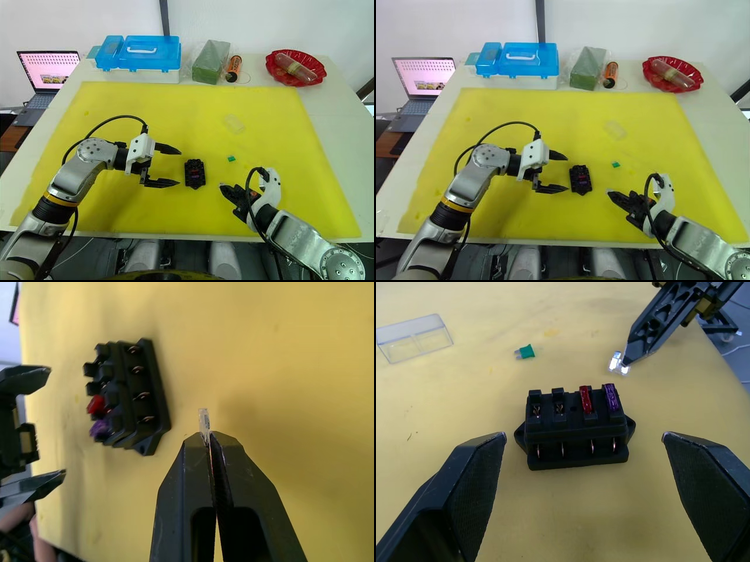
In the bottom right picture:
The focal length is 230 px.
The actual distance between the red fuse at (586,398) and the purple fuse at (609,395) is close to 1.4 cm.
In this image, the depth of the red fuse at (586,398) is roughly 13.5 cm.
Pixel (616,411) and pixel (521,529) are 8.2 cm apart.
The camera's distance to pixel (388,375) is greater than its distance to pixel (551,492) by 7.6 cm.
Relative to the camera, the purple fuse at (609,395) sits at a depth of 13.4 cm.
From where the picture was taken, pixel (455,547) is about 6.2 cm away.
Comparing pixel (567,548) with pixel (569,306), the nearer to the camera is pixel (567,548).
